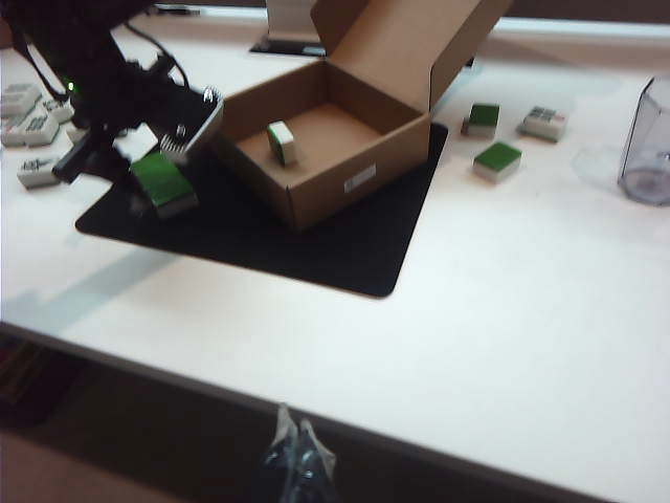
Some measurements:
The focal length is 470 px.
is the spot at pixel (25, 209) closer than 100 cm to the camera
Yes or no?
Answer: yes
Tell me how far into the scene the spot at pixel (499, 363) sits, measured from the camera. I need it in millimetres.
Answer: 372 mm.
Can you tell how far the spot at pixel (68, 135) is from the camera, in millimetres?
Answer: Roughly 642 mm from the viewpoint.
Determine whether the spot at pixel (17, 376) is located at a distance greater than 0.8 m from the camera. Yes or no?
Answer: yes
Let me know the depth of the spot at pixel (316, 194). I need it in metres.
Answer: 0.466 m.
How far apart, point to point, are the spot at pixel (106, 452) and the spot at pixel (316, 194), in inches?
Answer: Approximately 38.6 in.
